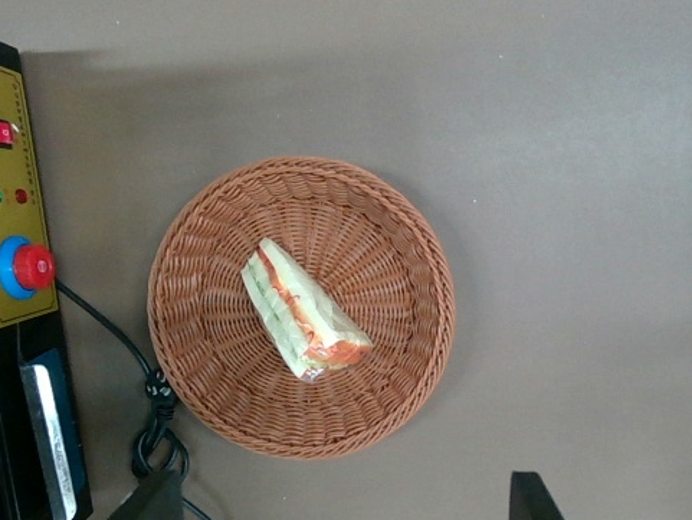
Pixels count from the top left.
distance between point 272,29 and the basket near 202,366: 34.0 cm
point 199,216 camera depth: 53.9 cm
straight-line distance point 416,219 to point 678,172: 28.0 cm
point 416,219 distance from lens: 51.5 cm
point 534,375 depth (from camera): 57.8 cm
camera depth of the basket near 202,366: 57.2 cm
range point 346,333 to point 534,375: 22.7 cm
